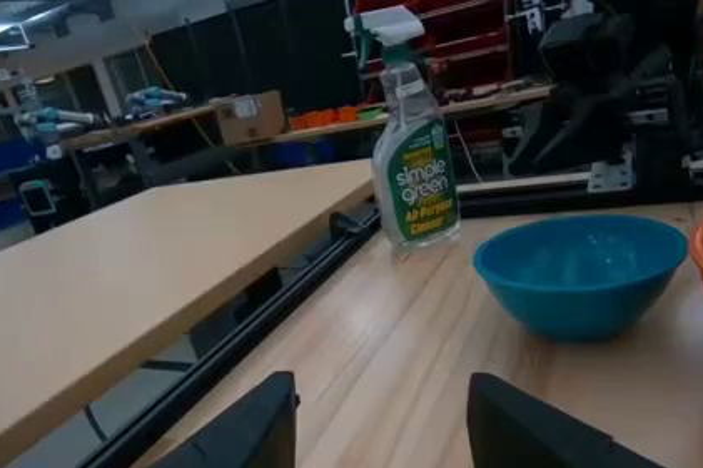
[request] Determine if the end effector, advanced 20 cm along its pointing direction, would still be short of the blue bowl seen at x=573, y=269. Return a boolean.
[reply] true
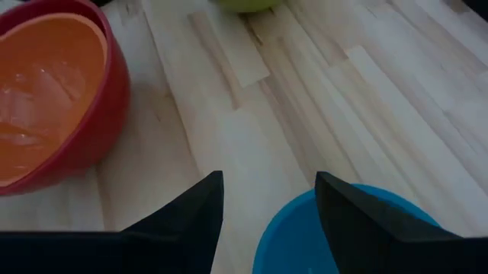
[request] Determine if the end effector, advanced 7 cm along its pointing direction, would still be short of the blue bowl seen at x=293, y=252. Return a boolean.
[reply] true
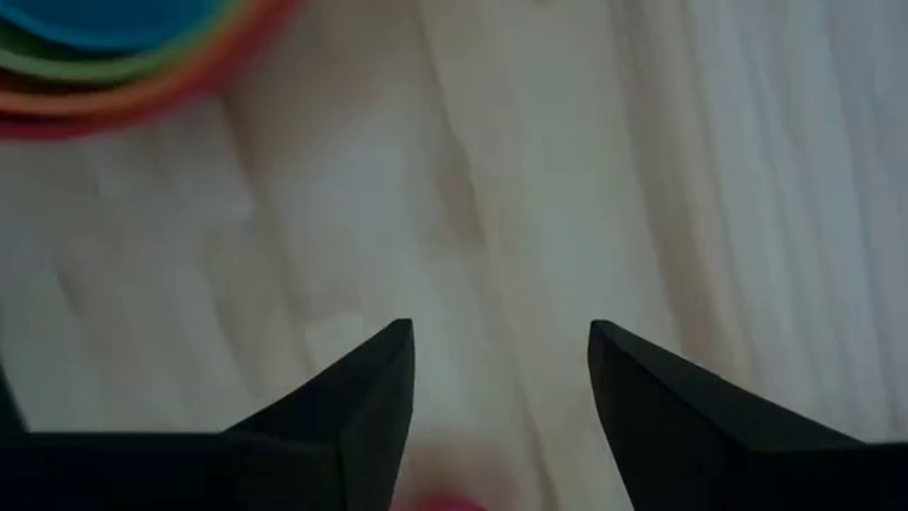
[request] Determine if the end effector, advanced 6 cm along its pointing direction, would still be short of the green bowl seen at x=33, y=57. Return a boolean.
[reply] true
